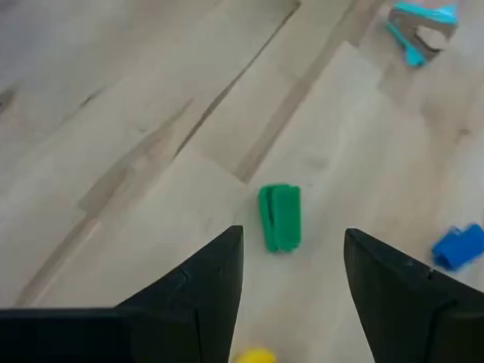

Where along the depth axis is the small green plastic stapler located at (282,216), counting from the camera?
About 184 mm.

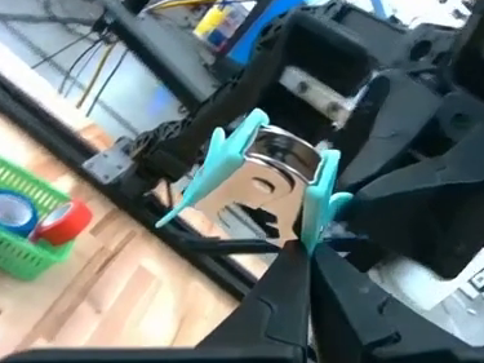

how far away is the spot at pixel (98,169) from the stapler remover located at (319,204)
About 670 mm.

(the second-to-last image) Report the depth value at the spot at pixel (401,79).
About 271 mm.

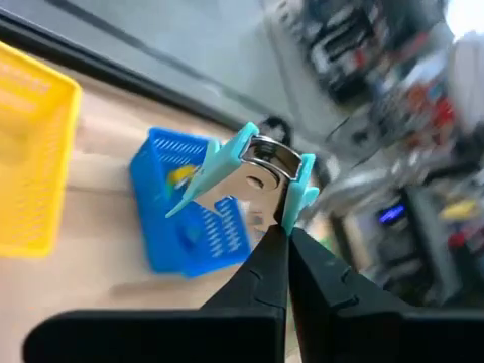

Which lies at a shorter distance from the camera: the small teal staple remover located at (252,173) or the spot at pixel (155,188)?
The small teal staple remover located at (252,173).

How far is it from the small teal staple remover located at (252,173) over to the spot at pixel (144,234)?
About 262 mm.

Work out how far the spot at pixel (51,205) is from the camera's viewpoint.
About 239 mm.

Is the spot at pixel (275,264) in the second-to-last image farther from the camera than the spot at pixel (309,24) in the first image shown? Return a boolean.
False

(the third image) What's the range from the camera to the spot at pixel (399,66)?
About 3069 mm.

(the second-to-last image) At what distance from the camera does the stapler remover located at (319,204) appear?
About 101 mm.

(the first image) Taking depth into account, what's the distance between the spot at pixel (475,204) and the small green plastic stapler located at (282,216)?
About 188 mm.

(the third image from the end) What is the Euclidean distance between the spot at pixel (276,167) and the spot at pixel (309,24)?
About 128 mm.

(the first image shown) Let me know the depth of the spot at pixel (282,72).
About 234 mm.

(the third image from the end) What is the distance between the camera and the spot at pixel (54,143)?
About 176 mm.

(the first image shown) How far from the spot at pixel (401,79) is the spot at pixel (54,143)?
About 262 mm.

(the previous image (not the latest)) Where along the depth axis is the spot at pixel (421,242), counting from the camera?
About 155 mm.

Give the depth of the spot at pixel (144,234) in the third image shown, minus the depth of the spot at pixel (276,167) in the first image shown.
131 mm.

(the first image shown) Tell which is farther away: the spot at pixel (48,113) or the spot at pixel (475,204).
The spot at pixel (475,204).

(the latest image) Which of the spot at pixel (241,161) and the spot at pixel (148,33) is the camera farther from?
The spot at pixel (148,33).

